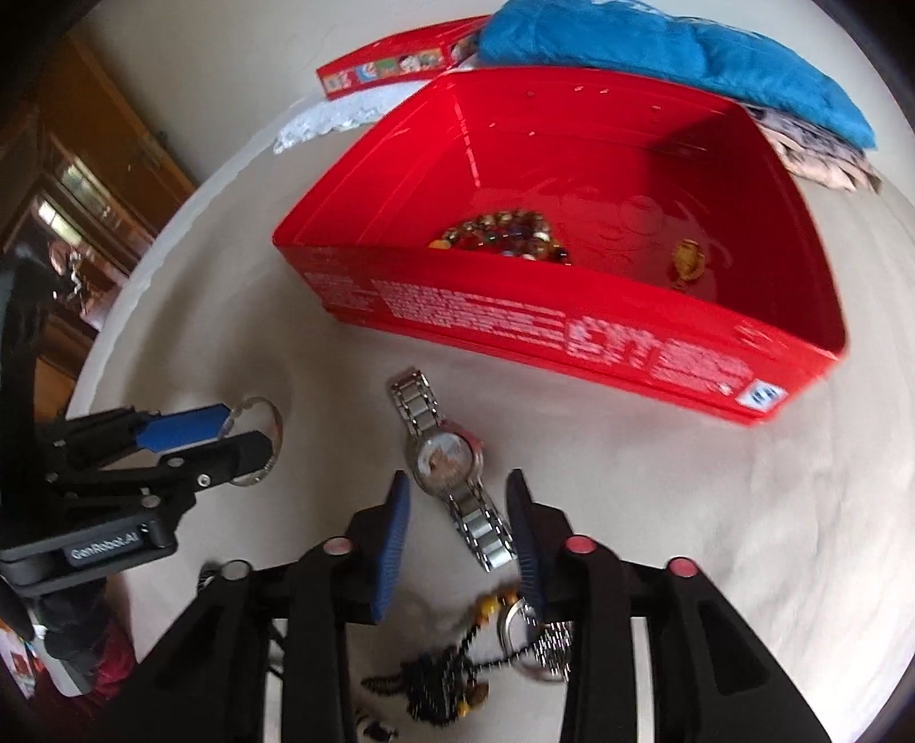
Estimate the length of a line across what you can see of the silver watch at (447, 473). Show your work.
True size ≈ 3.0 cm
Endpoints: (425, 491), (482, 447)
Size in pixels = sqrt((482 - 425)^2 + (491 - 447)^2) = 72 px
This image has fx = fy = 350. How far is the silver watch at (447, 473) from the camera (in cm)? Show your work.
Distance from the camera = focal length * true size / size in pixels = 350 * 3.0 / 72 = 14.6 cm
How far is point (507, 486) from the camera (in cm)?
11.6
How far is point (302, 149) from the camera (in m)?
0.363
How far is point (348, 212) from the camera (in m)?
0.186
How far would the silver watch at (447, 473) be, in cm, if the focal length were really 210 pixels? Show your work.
Distance from the camera = focal length * true size / size in pixels = 210 * 3.0 / 72 = 8.8 cm
